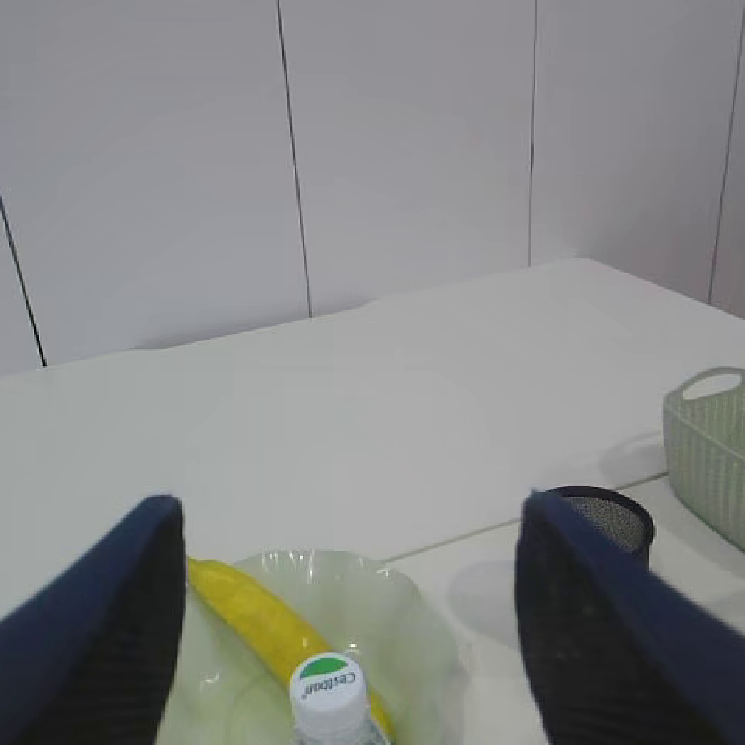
how far is the bottle cap at (x=329, y=693) off the gripper centerline, left or right, in centimeters? Leave out the unit. Positive means right.
-0.5
Tell me the along-axis distance from the gripper's tips to the bottle cap at (x=329, y=693). Give it in centimeters. Leave out the unit.
14.3
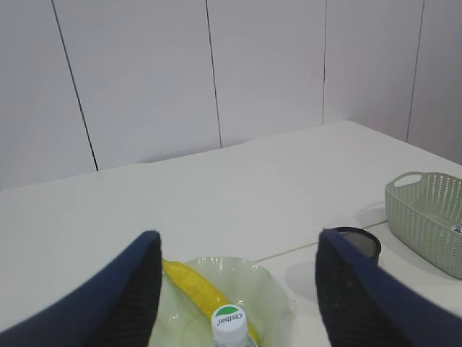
how far is the bottle cap off the gripper centerline, left or right, in centimeters? Leave out the unit. Positive means right.
-0.5
Tell me the along-axis distance from the gripper's tips to the bottle cap. Give it in centimeters. Leave out the unit.
14.5
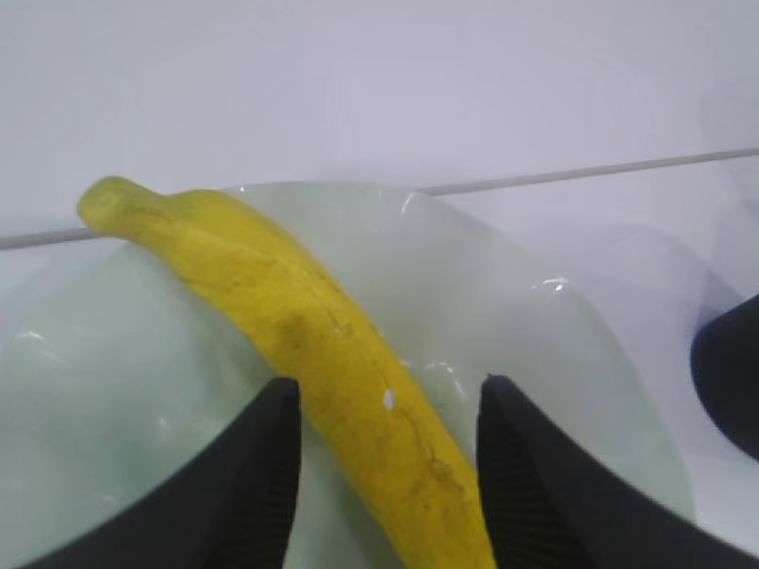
how far is the banana at (x=320, y=343) off the gripper centerline, left or right, in centimeters? Leave out the unit. Positive means right.
-2.3
Tell me the along-axis distance from the gripper's tips to the banana at (x=320, y=343). Give it in centimeters. Leave out the unit.
7.3
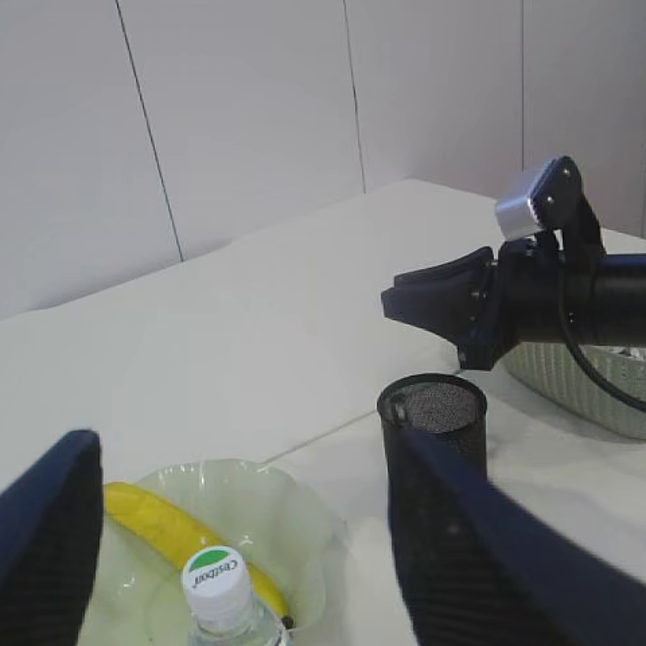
how far is the bottle cap at (x=217, y=579) off the gripper centerline, left or right, in centimeters? Leave out the unit. Count right as positive.
-1.0
Tell me the along-axis distance from the gripper's tips to the bottle cap at (x=217, y=579). Give it in centimeters. Leave out the unit.
14.5
